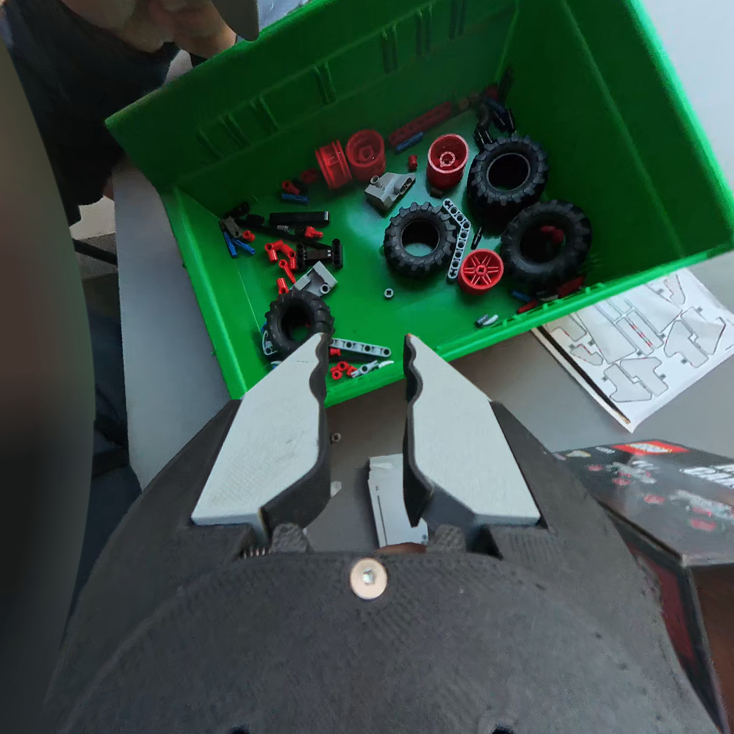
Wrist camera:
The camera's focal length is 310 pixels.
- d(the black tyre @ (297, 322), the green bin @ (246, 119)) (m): 0.145
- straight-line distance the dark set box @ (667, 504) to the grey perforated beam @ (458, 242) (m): 0.203
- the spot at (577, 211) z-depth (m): 0.197
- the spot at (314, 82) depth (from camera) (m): 0.204
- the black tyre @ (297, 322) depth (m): 0.268
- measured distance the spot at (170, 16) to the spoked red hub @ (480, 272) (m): 0.249
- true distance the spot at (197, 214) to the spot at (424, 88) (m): 0.203
